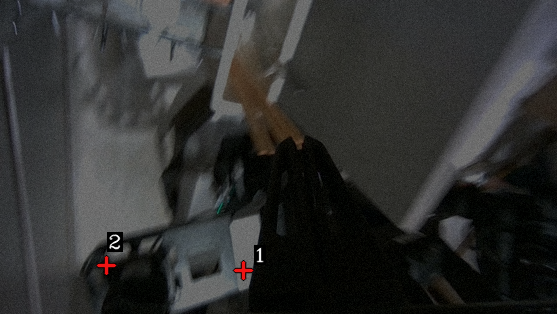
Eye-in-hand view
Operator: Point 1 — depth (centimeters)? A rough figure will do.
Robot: Somewhere near 52 cm.
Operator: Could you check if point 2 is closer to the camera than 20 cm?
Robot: Nope.
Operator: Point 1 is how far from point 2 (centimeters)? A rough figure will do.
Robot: I get 22 cm.
